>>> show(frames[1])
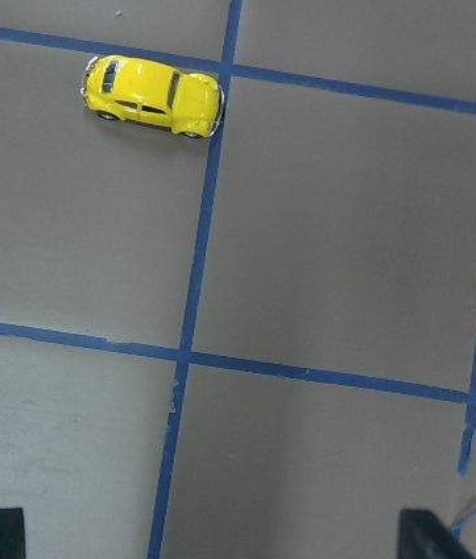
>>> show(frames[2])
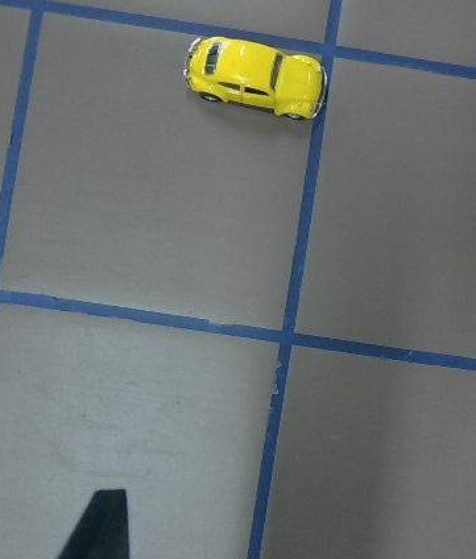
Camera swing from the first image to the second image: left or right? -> left
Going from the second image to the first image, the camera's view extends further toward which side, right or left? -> right
